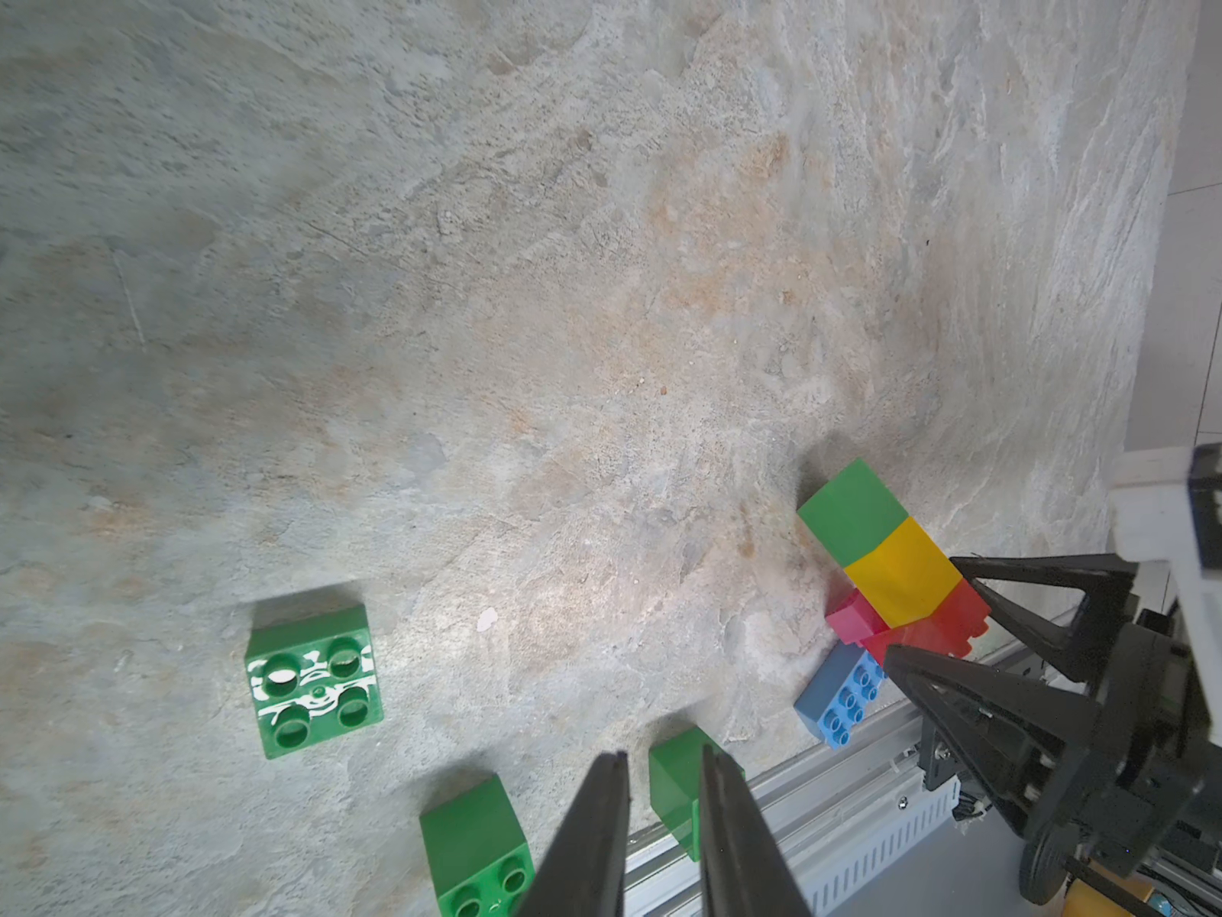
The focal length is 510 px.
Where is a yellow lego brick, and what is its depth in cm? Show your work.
Pixel: (903, 575)
Edge pixels: (871, 604), (940, 549)
Size in the image = √((940 − 871)² + (604 − 549)²) = 88 px
True size ≈ 4.3 cm
Distance from the camera = focal length × true size ÷ size in the image = 510 × 4.3 ÷ 88 = 24.9 cm
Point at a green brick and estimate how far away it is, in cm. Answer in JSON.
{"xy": [308, 660], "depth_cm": 15.6}
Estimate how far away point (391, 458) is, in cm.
17.1
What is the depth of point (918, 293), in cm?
31.7
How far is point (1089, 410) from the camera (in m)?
0.501
